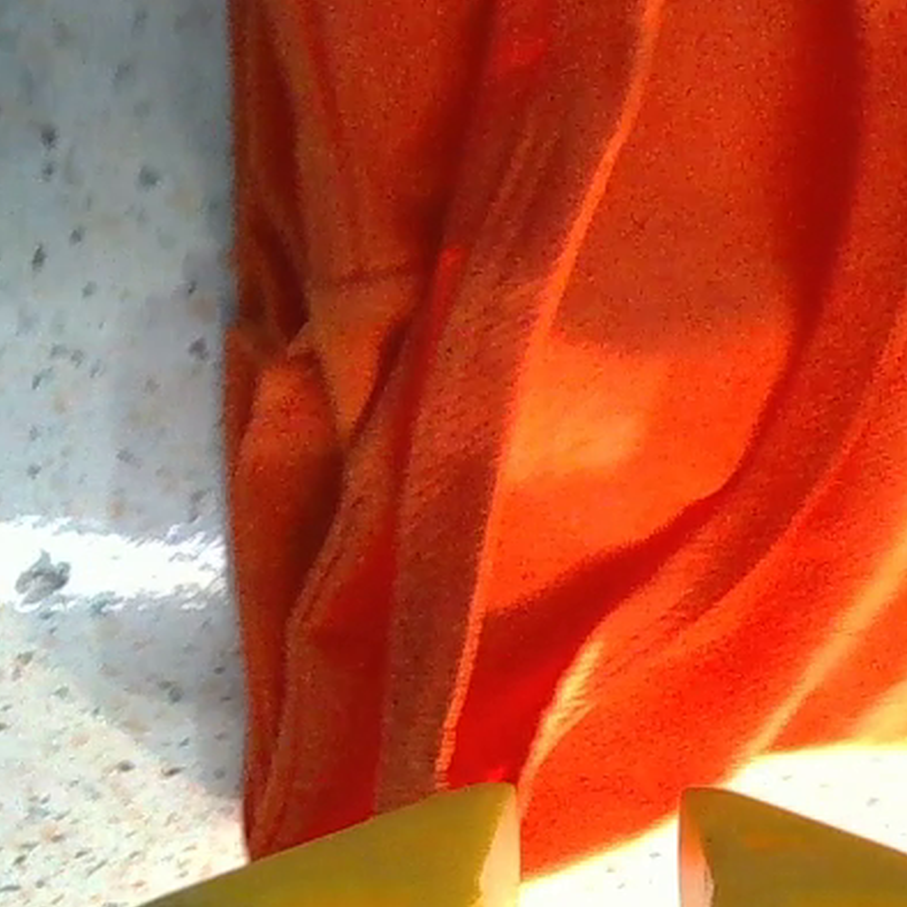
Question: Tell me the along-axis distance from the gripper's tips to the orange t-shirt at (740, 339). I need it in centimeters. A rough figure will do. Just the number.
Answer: 8

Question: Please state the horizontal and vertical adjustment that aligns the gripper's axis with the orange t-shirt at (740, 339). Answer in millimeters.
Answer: 24 right; 28 up

